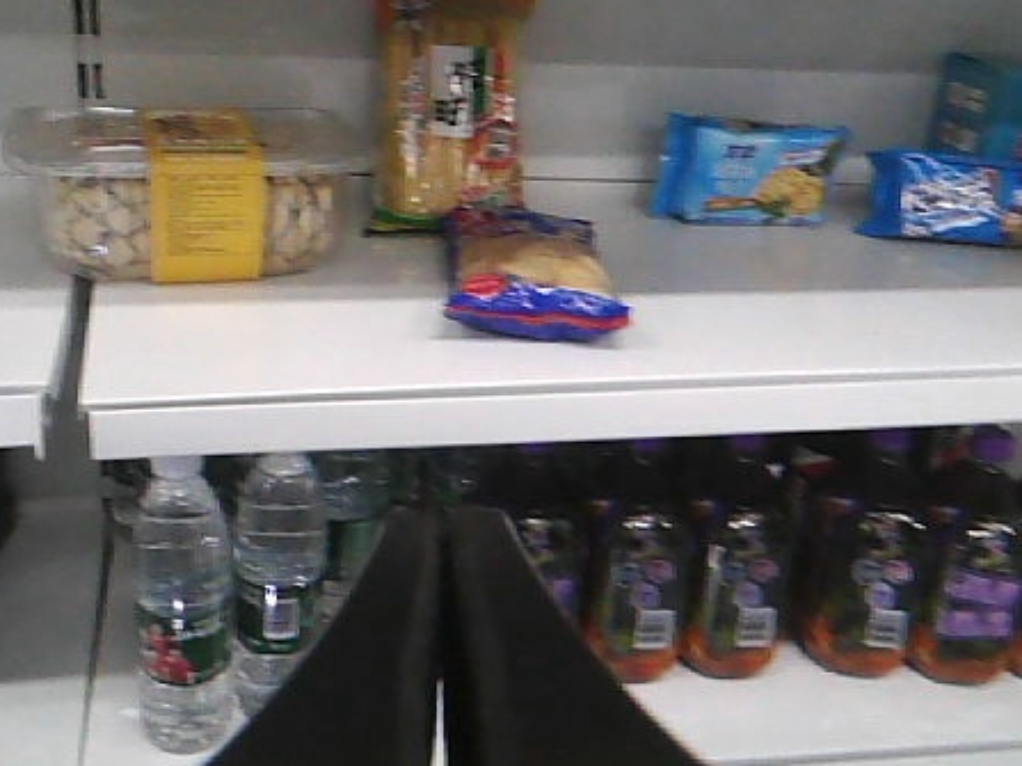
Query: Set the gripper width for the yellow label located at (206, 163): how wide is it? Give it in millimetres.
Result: 70 millimetres.
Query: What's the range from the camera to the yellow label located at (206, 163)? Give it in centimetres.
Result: 70.9 centimetres.
